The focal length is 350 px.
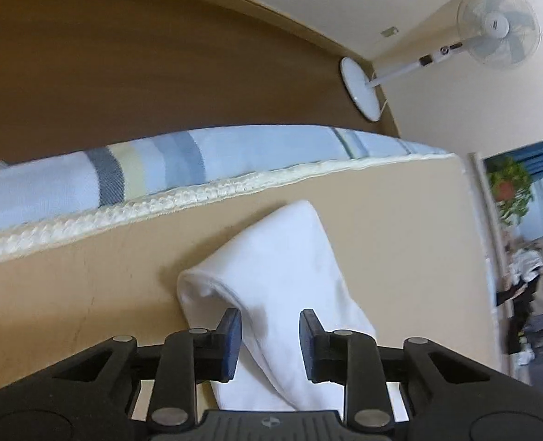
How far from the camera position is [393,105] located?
1.93m

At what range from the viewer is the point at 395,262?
0.49 metres

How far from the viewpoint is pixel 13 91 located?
51.8cm

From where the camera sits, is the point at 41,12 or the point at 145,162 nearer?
the point at 145,162

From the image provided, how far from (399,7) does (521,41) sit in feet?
2.10

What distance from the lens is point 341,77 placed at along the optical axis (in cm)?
170.5

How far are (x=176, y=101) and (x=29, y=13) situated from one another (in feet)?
1.54

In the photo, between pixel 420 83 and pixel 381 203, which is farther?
pixel 420 83

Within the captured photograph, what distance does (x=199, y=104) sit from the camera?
2.982 ft

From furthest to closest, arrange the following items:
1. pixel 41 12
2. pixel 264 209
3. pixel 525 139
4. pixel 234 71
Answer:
pixel 525 139, pixel 234 71, pixel 41 12, pixel 264 209

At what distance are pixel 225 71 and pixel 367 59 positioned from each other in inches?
48.77

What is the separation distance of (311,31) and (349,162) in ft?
4.45

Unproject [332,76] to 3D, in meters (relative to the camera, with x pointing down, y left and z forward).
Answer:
(-0.740, -0.310, 1.633)

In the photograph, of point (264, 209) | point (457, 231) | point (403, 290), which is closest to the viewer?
point (264, 209)

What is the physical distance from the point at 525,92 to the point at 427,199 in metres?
1.46

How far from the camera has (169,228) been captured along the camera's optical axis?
0.732 ft

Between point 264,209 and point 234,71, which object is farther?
point 234,71

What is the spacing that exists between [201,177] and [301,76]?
1.29 meters

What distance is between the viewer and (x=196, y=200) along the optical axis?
9.55 inches

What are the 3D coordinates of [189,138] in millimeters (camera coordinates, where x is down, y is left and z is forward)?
(-64, 63, 256)

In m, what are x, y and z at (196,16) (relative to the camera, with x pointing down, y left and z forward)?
(-0.677, 0.247, 0.979)

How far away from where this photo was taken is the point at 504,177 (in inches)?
73.32

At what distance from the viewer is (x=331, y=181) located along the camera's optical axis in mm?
397
